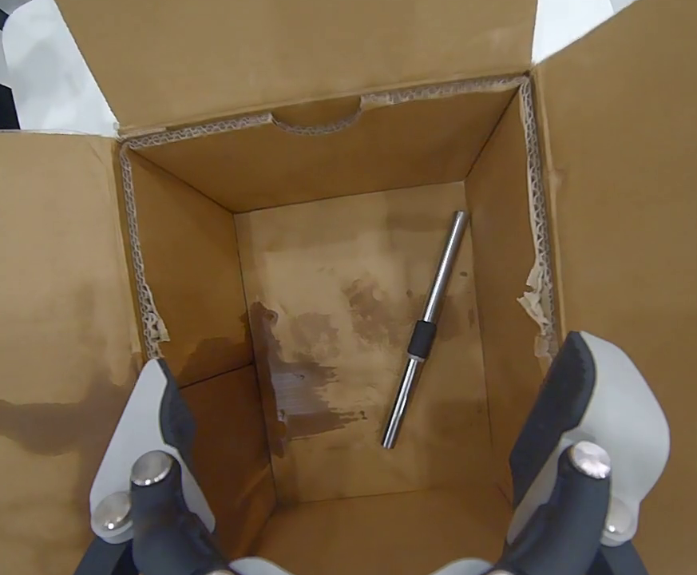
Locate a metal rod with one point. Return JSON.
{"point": [426, 334]}
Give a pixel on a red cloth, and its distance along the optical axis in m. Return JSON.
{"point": null, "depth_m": null}
